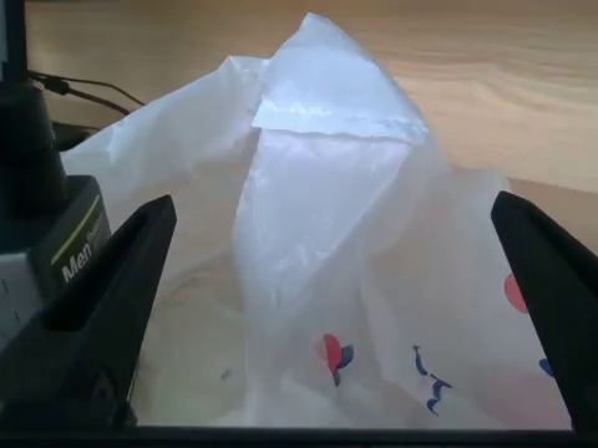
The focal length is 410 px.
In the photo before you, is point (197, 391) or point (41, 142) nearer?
point (41, 142)

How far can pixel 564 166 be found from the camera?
328 mm

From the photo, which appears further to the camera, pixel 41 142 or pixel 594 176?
pixel 594 176

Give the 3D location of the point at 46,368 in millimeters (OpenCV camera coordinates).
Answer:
(-41, 24, 67)

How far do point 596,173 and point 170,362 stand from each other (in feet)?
1.126

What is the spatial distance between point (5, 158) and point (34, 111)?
0.016 m

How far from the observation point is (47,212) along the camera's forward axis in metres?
0.126

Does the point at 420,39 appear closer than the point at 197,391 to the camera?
No

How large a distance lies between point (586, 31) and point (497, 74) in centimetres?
6.5

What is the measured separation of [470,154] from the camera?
1.181 feet

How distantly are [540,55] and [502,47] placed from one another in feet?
0.095

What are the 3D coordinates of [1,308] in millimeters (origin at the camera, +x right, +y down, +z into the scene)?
(-83, 23, 114)

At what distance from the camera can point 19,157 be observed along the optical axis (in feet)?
0.383

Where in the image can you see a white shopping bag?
(334, 186)

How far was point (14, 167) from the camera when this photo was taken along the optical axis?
117mm

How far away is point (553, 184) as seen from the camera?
1.102 feet

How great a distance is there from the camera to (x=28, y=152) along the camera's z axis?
0.387ft

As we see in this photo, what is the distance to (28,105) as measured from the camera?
0.379 ft
